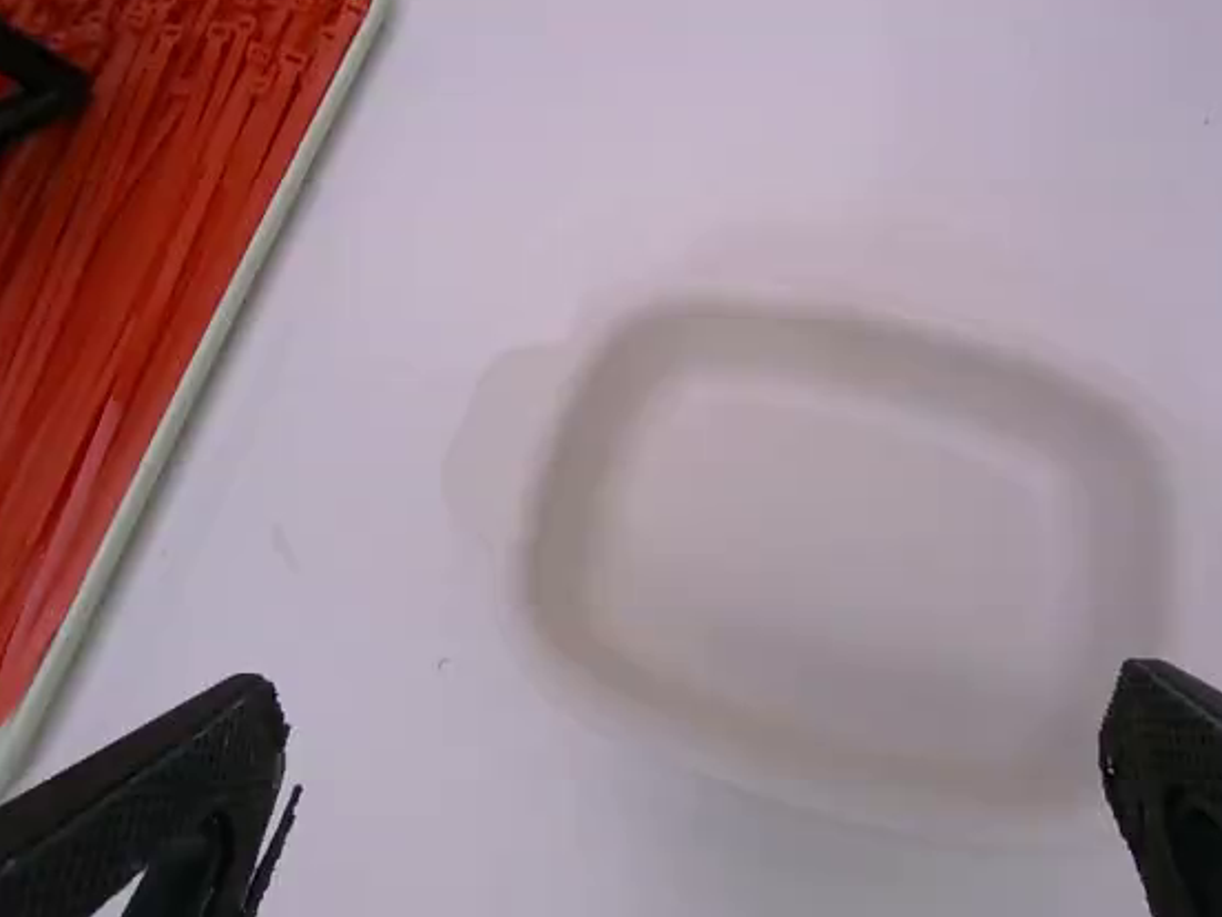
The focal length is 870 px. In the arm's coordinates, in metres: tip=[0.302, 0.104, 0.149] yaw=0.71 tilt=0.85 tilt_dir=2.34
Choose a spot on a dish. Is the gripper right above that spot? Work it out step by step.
Dish: at (844, 545)
Going straight down, the gripper lands at: (741, 742)
Error right in the image ≈ 0.034 m
Error up in the image ≈ 0.060 m
Image right, in the arm's axes = (cos(yaw), sin(yaw)) = (cos(0.71), sin(0.71)) = (0.758, 0.652)
Image up, in the arm's axes = (-sin(yaw), cos(yaw)) = (-0.652, 0.758)
Move = error right × image right + error up × image up = 0.034 × (0.758, 0.652) + 0.060 × (-0.652, 0.758) = (-0.013, 0.068) m
Goal = tip + move = (0.302, 0.104) + (-0.013, 0.068) = (0.289, 0.172) m
Distance to move = √((-0.013)² + 0.068²) = 0.069 m
Lined up (within 0.02 m)? 0.069 ≥ 0.02, so no
